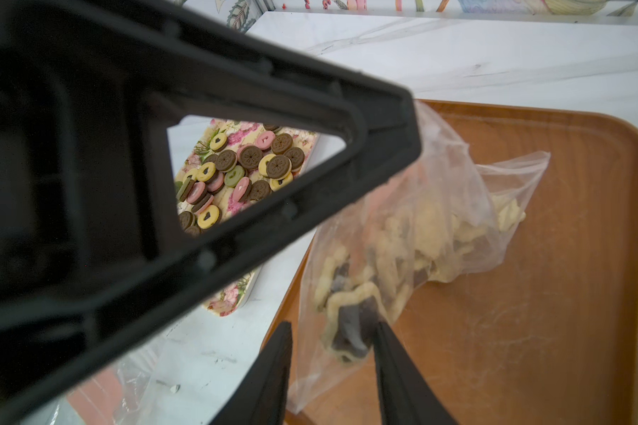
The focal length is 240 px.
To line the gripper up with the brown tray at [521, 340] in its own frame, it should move 0.126 m to the right and 0.060 m down.
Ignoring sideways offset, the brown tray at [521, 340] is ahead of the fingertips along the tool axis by 0.043 m.
